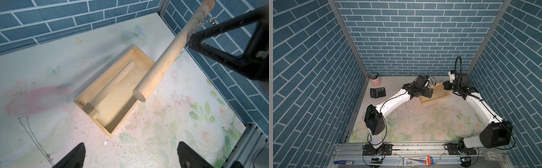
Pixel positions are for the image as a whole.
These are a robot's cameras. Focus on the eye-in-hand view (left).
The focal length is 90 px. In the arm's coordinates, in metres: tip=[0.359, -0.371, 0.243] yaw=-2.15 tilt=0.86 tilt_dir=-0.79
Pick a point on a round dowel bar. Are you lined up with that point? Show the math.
Round dowel bar: pixel (164, 61)
Spot straight below the gripper: (114, 133)
Offset right in the picture: about 0.036 m
Offset up in the picture: about 0.083 m
Picture right, in the arm's axes = (cos(yaw), sin(yaw)) = (cos(-2.15), sin(-2.15)) = (-0.547, -0.837)
Picture up, in the arm's axes = (-sin(yaw), cos(yaw)) = (0.837, -0.547)
Move = offset right * picture right + offset up * picture up = 0.036 * (-0.547, -0.837) + 0.083 * (0.837, -0.547) = (0.050, -0.076) m
Target = tip + move = (0.359, -0.371) + (0.050, -0.076) = (0.409, -0.447) m
Length of the move = sqrt(0.050^2 + (-0.076)^2) = 0.091 m
Lined up (within 0.02 m)? 0.091 >= 0.02, so no
